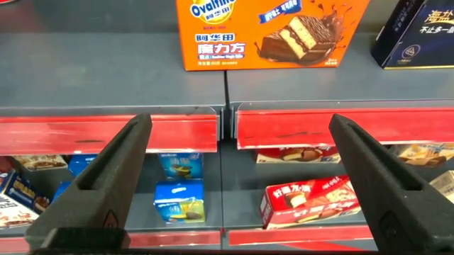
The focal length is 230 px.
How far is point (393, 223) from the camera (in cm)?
7.5
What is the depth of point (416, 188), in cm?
7.8
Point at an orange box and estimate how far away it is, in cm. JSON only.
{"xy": [273, 32], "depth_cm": 23.5}
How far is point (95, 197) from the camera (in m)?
0.070
